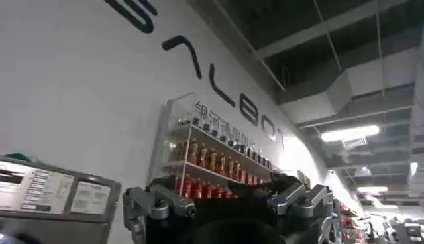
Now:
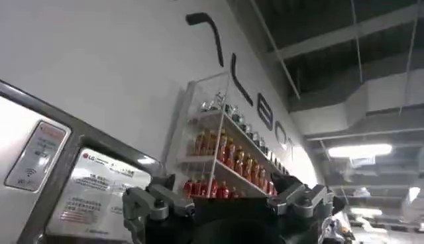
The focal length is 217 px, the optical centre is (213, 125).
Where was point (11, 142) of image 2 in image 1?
out of view
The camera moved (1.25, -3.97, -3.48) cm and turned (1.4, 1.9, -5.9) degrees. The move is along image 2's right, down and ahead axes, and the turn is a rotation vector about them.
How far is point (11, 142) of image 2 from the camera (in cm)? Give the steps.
Same point in image 1: out of view, so can't triangulate
Depth ≈ 15.7 cm
